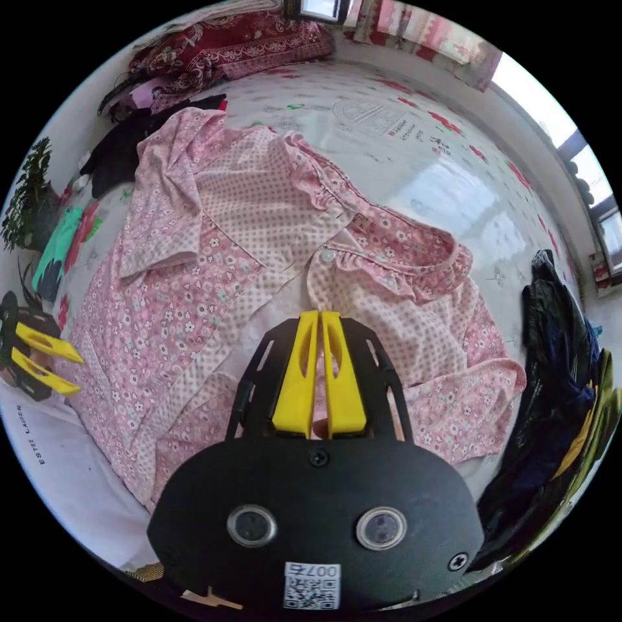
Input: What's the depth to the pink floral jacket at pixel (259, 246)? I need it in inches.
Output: About 7.0in.
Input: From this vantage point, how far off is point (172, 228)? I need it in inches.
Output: 6.7in, roughly.
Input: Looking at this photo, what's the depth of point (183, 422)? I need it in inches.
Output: About 5.7in from the camera.
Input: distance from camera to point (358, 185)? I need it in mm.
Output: I'd say 215mm.
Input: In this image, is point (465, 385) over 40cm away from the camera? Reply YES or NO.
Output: NO
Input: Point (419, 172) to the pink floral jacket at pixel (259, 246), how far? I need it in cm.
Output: It's about 31.9cm.
